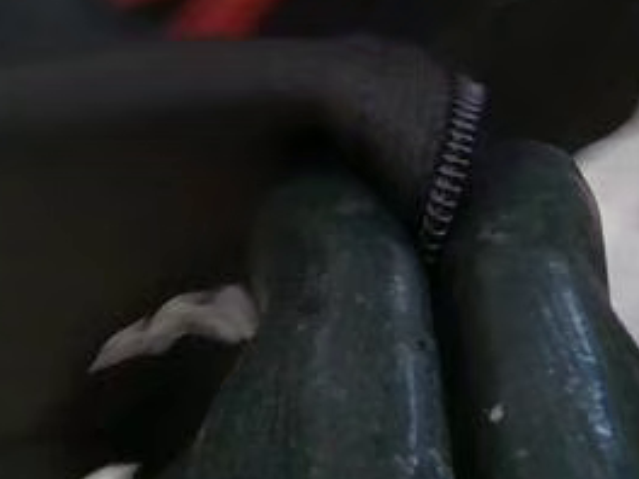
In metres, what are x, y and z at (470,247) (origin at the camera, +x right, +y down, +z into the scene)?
(0.011, 0.001, 0.074)

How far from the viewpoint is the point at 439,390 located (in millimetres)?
64

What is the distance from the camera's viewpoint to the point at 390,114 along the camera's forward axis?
0.275 feet

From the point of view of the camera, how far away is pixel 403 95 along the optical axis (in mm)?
85

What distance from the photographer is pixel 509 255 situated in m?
0.071

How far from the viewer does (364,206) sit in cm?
7.9

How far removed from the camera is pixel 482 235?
7.5cm

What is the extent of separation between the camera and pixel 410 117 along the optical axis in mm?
84

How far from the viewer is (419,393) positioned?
62 mm

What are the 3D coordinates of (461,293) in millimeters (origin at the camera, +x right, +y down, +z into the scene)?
(10, 4, 70)

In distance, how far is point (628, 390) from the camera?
6.1 cm
